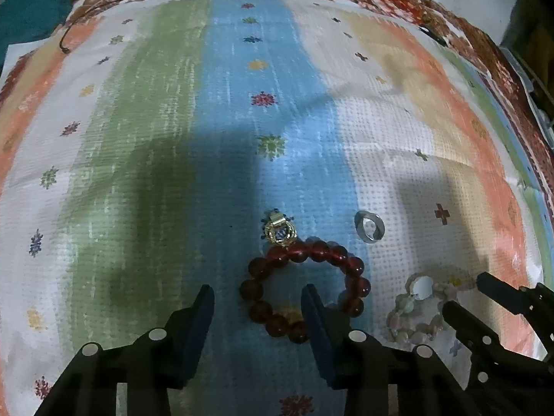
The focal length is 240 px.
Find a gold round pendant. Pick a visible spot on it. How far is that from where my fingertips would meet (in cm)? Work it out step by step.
Where the fingertips would meet: pixel (256, 295), depth ≈ 13.1 cm
Gold round pendant: pixel (281, 231), depth ≈ 14.5 cm
Ahead = object depth − fingertip depth = 14.5 − 13.1 = 1.4 cm
Right of the fingertips ≈ 1.5 cm
Down from the fingertips ≈ -3.6 cm
Straight-line distance = √(ahead² + right² + down²) = √(1.4² + 1.5² + (-3.6)²) = 4.1 cm
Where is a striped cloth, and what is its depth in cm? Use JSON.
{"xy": [138, 153], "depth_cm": 15.2}
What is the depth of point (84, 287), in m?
0.120
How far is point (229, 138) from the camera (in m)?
0.161
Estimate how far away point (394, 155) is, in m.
0.166
